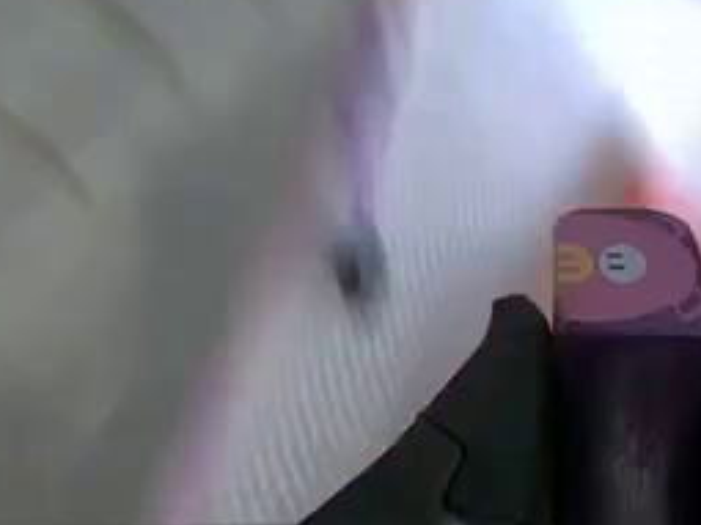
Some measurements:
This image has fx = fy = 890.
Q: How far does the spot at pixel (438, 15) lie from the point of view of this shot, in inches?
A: 9.7in
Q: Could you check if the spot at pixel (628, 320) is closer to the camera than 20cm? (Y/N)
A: Y
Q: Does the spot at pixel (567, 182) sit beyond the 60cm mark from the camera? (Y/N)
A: N
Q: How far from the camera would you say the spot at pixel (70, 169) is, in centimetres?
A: 20.5cm
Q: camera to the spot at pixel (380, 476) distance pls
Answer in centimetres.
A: 6.7cm
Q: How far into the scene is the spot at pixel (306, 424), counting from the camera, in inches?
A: 8.3in
